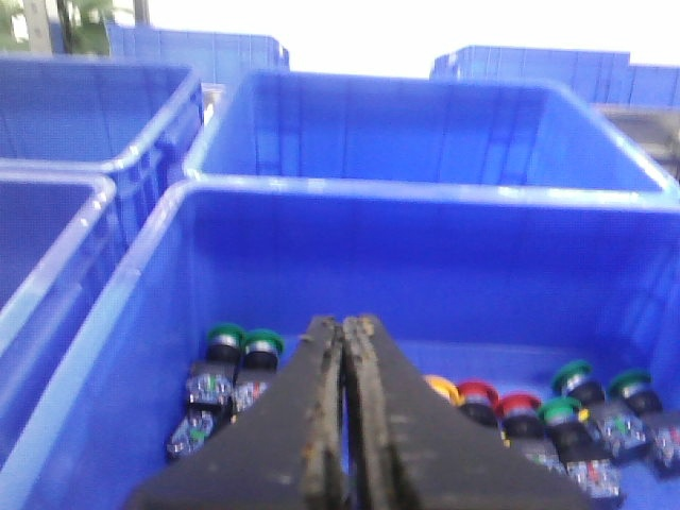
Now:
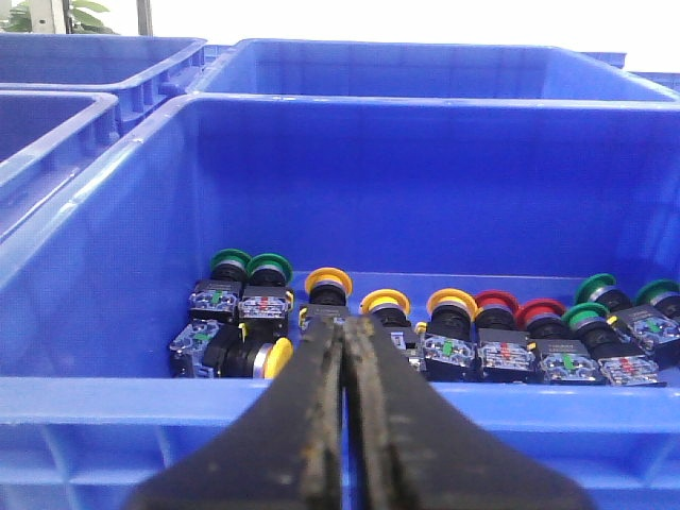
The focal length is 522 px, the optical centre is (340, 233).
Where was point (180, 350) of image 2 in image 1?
[176, 449]
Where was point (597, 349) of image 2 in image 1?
[566, 451]
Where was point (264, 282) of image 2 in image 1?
[256, 364]
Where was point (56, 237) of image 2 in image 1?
[63, 428]
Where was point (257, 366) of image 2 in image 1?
hidden
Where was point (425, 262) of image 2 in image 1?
[413, 332]
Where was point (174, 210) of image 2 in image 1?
[172, 310]
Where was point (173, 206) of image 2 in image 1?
[171, 307]
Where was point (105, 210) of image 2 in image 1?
[107, 366]
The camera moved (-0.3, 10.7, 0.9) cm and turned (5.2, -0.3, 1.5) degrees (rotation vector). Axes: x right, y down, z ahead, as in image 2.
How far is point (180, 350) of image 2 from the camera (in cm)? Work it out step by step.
Match in image 1: (176, 449)
Lens distortion: small
Corrected for the turn = (176, 449) rotated by (-5.2, 0.3, -1.5) degrees = (178, 511)
Disparity in y = 511 - 350 = 161 px
Pixels from centre = 511 - 233 = 278 px
Depth = (focal length * move down - pixels from centre * move ahead) / disparity = (522 * 10.7 - 278 * 0.9) / 161 = (5585.4 - 250.2) / 161 = 5335.2 / 161 = 33.1 cm
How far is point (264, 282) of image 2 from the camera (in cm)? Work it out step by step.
Match in image 1: (256, 364)
Lens distortion: small
Corrected for the turn = (256, 364) rotated by (-5.2, 0.3, -1.5) degrees = (261, 418)
Disparity in y = 418 - 282 = 136 px
Pixels from centre = 418 - 233 = 185 px
Depth = (focal length * move down - pixels from centre * move ahead) / disparity = (522 * 10.7 - 185 * 0.9) / 136 = (5585.4 - 166.5) / 136 = 5418.9 / 136 = 39.8 cm
